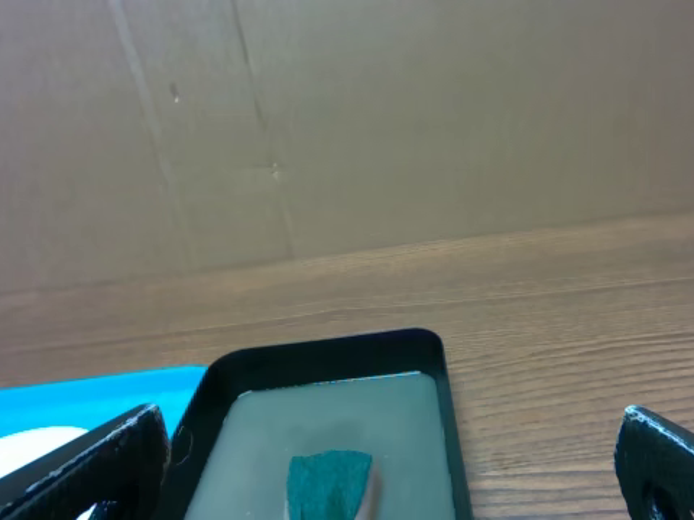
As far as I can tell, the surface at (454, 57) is 54 centimetres from the camera.
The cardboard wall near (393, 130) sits 58 centimetres from the camera.
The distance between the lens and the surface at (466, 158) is 58 centimetres.
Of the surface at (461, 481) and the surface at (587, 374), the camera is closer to the surface at (461, 481).
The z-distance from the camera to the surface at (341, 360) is 39 centimetres.
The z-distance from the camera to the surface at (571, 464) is 28 centimetres.
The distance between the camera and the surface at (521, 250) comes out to 55 centimetres.
